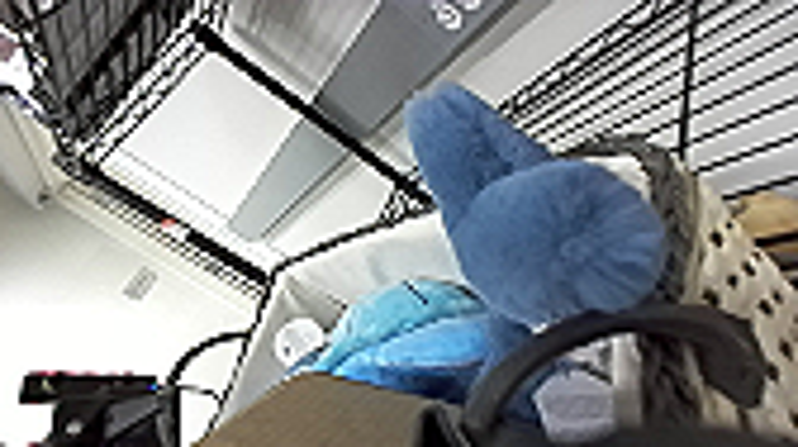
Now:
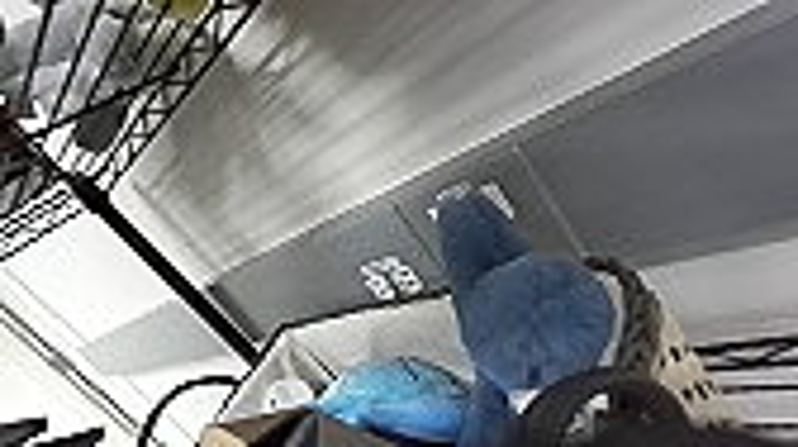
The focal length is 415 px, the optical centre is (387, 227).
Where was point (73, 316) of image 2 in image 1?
[218, 193]
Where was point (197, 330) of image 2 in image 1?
[314, 153]
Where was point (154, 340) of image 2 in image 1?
[283, 183]
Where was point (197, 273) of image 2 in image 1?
[302, 100]
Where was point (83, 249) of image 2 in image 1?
[212, 117]
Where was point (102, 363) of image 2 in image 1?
[249, 230]
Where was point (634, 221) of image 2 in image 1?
out of view
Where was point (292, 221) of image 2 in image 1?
out of view
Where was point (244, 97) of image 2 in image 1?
out of view
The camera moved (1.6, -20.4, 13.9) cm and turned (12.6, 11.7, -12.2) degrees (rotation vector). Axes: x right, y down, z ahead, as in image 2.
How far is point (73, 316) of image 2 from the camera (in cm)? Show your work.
Match in image 1: (218, 193)
Lens distortion: small
Without the rotation = (218, 193) rotated by (-12.6, -11.7, 12.2) degrees = (113, 237)
Disparity in y = 237 - 316 = -79 px
Pixels from centre = 237 - 227 = 10 px
Depth = (focal length * move down - pixels from centre * move ahead) / disparity = (415 * (-20.4) - 10 * 13.9) / (-79) = (-8466 - 139) / (-79) = -8605 / (-79) = 108.9 cm
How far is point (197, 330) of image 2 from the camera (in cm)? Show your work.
Match in image 1: (314, 153)
Lens distortion: small
Without the rotation = (314, 153) rotated by (-12.6, -11.7, 12.2) degrees = (233, 220)
Disparity in y = 220 - 330 = -110 px
Pixels from centre = 220 - 227 = -7 px
Depth = (focal length * move down - pixels from centre * move ahead) / disparity = (415 * (-20.4) - (-7) * 13.9) / (-110) = (-8466 - (-97.3)) / (-110) = -8368.7 / (-110) = 76.1 cm
